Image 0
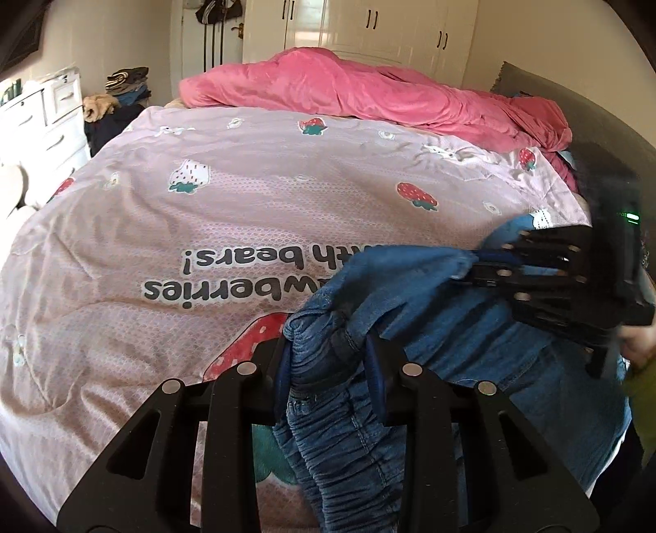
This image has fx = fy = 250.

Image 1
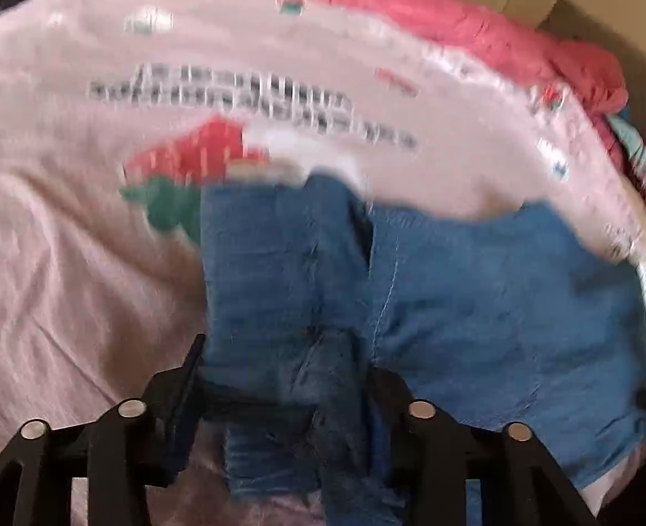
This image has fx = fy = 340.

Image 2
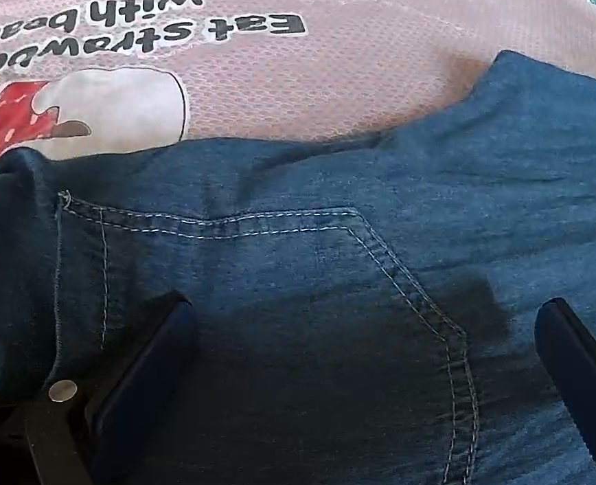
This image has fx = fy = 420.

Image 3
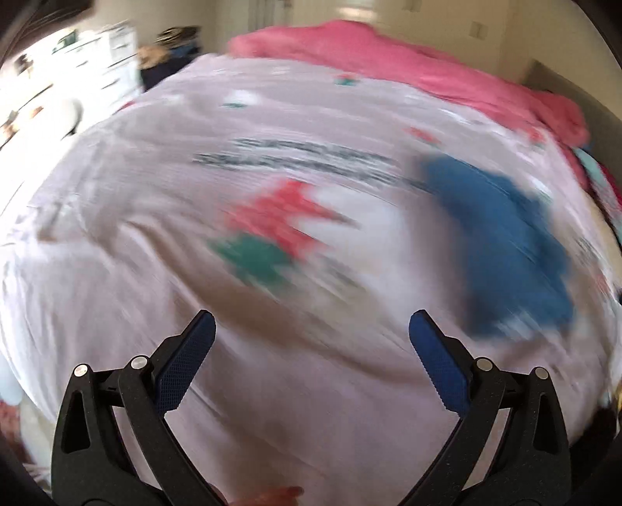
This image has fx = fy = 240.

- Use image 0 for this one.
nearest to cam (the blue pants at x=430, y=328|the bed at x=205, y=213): The blue pants
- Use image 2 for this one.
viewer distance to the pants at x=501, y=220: 130 mm
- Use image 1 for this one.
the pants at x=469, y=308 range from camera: 163 mm
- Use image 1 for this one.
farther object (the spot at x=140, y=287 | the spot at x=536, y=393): The spot at x=536, y=393
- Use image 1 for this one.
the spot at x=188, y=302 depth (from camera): 130 mm
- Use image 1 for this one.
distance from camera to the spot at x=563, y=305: 204 mm
